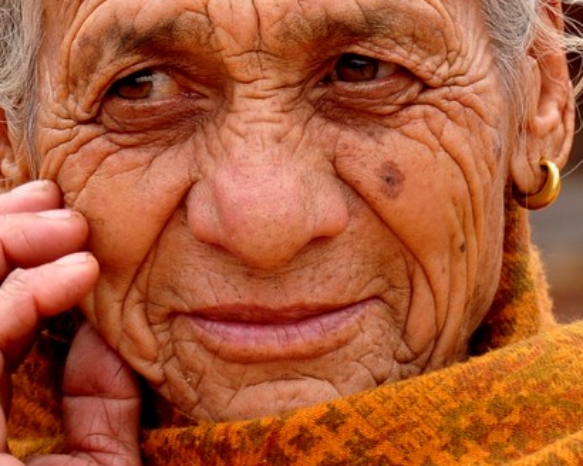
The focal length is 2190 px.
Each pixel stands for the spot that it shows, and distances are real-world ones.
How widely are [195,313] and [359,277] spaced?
151 millimetres

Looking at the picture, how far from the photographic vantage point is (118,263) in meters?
1.99

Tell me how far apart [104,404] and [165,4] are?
15.3 inches

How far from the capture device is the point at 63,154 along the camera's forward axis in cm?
202

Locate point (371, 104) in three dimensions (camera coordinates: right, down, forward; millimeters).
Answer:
(72, -115, 1953)

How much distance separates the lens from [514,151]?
6.92ft

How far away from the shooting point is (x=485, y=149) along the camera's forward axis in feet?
6.67

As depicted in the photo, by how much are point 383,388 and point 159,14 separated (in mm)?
389

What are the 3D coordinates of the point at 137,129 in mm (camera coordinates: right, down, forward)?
(-139, -93, 1968)

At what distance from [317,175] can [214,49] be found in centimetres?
14

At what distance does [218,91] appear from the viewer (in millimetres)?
1953

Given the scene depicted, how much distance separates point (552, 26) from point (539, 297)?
0.27m

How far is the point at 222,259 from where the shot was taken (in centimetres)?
194

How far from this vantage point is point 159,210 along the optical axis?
1.96 meters

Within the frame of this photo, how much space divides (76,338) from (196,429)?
173 mm

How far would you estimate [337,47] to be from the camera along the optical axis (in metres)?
1.94

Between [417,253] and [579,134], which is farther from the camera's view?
[579,134]

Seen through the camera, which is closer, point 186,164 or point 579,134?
point 186,164

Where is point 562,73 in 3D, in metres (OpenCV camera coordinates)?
(0.27, -0.16, 2.16)

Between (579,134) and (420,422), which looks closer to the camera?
(420,422)

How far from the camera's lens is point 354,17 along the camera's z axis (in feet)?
6.33
